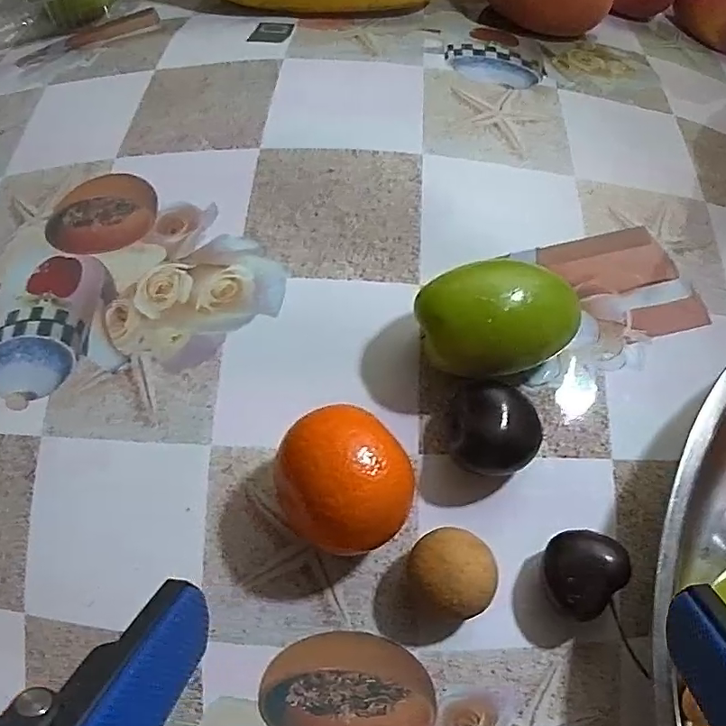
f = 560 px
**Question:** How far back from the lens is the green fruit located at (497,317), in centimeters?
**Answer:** about 15.8 centimeters

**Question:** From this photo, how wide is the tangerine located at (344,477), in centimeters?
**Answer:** about 3.7 centimeters

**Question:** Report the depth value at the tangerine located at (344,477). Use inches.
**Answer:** about 5.3 inches

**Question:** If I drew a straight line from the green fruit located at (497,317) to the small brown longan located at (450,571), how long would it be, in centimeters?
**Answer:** about 7.3 centimeters

